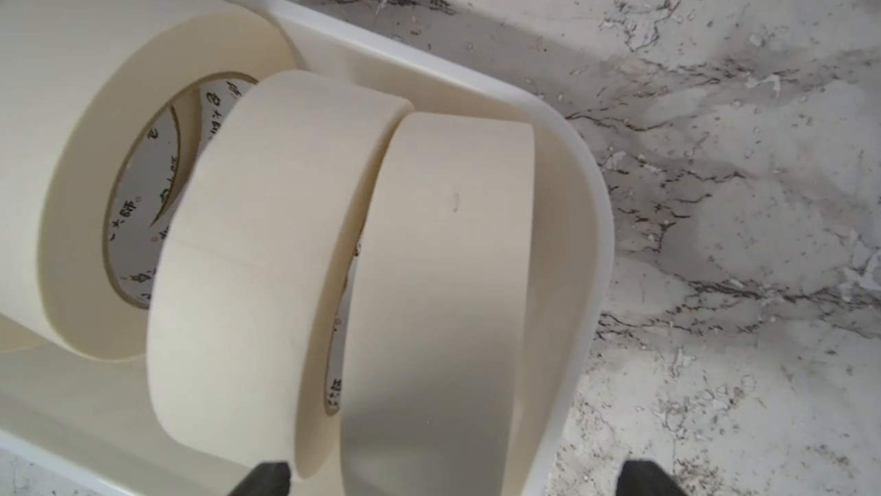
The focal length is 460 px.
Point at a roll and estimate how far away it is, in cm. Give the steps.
Position in the image: (432, 344)
Edge pixels: (350, 314), (522, 331)
Size in pixels = √((522 - 350)² + (331 - 314)²) = 173 px
Physical size ≈ 3.8 cm
Depth = focal length × physical size / size in pixels = 460 × 3.8 / 173 = 10.1 cm
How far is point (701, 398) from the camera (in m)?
0.206
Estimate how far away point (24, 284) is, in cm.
10.9
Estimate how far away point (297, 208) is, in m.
0.103
